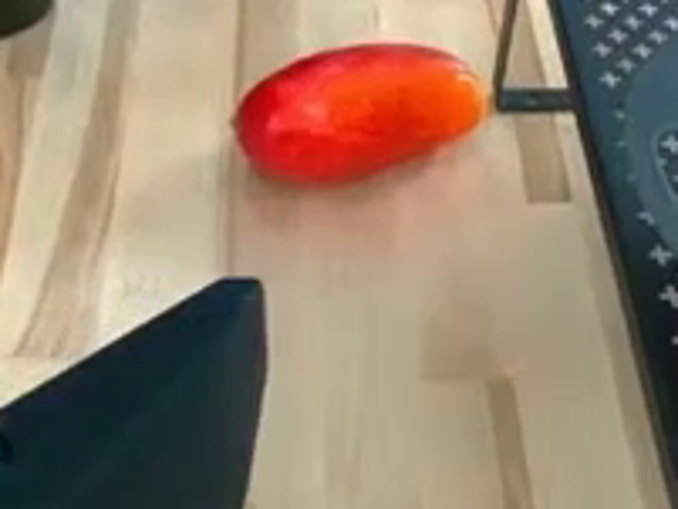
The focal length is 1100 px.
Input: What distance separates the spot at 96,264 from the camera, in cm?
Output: 50.5 centimeters, roughly.
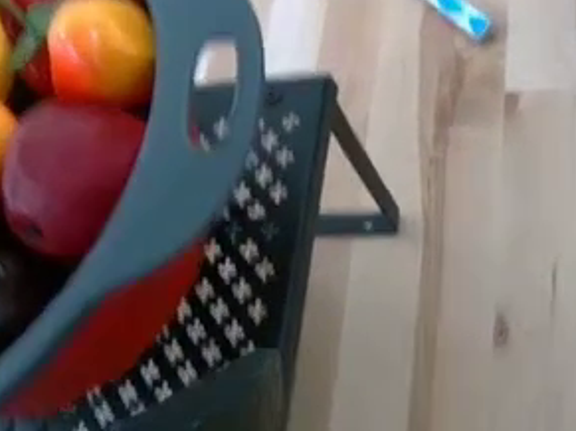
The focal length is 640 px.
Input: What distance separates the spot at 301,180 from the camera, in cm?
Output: 25.5 centimeters, roughly.
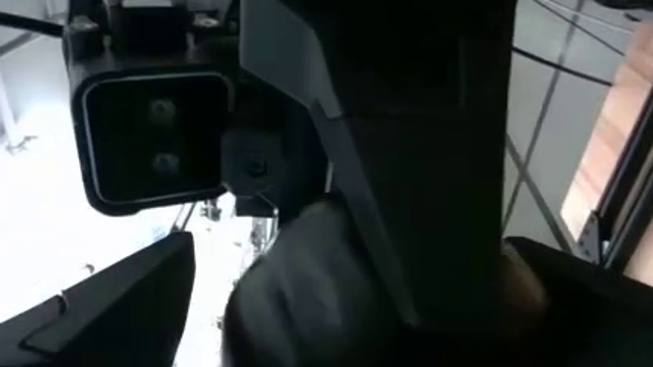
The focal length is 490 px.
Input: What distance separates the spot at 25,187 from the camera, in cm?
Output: 284.4 centimeters, roughly.
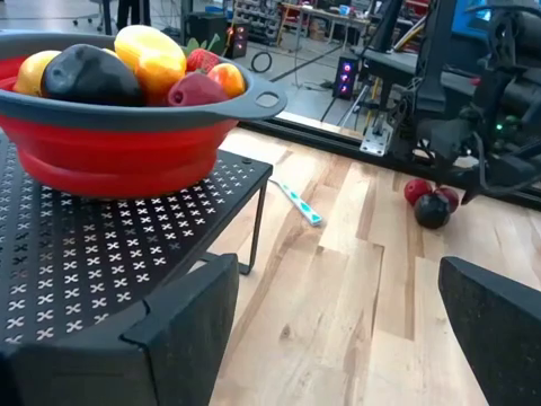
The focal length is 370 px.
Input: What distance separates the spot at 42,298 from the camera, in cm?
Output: 17.1 centimeters, roughly.
